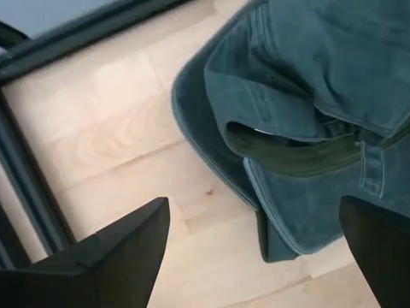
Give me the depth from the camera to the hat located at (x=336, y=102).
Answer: 19.3 cm
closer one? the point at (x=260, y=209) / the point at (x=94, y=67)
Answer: the point at (x=260, y=209)
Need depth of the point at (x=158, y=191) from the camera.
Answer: 28.1 cm
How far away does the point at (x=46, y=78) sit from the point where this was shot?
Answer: 27.7 cm
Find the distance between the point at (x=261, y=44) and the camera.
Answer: 20.5 cm
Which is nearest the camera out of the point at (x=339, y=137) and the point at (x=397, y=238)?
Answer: the point at (x=397, y=238)
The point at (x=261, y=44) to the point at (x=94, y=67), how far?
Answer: 16.2 cm
